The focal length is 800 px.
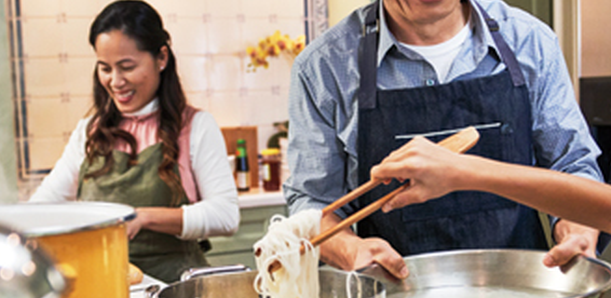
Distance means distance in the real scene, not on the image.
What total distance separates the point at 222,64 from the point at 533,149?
2.01 meters

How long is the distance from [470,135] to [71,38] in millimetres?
2357

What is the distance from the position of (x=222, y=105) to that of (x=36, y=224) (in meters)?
2.75

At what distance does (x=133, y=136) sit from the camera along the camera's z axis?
7.16ft

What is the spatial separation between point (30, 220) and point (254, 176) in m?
2.68

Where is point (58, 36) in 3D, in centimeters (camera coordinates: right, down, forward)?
(-94, -43, 309)

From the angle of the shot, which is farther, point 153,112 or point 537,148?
point 153,112

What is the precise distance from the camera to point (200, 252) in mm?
2210

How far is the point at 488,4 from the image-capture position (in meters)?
1.53

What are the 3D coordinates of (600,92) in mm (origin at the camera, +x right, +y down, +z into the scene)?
(1007, -193, 2682)

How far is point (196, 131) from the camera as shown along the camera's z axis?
2165mm

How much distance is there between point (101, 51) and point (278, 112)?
4.38ft

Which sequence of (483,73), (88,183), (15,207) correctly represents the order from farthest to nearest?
(88,183) → (483,73) → (15,207)

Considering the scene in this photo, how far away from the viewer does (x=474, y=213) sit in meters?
1.43

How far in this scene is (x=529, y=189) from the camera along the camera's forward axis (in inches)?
37.5

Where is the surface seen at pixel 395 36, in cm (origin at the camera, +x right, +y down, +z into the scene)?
(17, -21, 150)

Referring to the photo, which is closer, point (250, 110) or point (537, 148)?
point (537, 148)

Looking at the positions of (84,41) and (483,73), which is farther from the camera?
(84,41)

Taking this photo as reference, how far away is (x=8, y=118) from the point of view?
2686mm

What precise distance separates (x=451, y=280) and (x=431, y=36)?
529 mm

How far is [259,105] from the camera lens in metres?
3.38

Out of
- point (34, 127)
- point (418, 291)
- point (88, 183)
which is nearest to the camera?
point (418, 291)

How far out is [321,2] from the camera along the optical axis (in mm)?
3469
